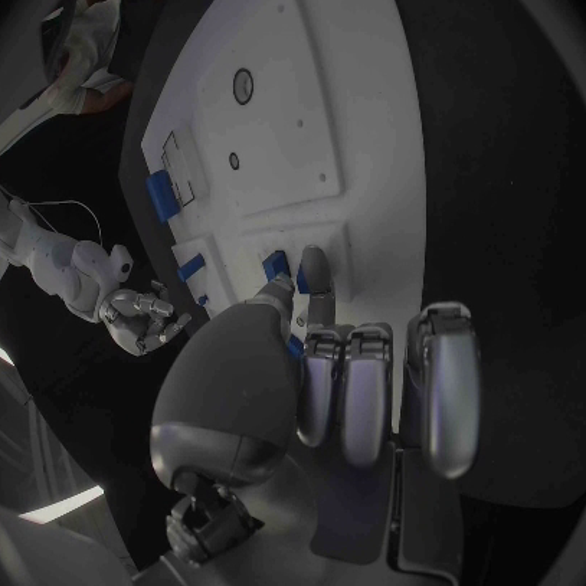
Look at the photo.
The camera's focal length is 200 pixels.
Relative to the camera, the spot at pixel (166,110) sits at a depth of 17.8 centimetres.
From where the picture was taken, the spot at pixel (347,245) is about 13.3 centimetres away.
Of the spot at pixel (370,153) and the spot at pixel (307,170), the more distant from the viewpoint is the spot at pixel (307,170).
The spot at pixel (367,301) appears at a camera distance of 14.8 centimetres.
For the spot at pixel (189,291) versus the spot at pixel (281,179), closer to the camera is the spot at pixel (281,179).
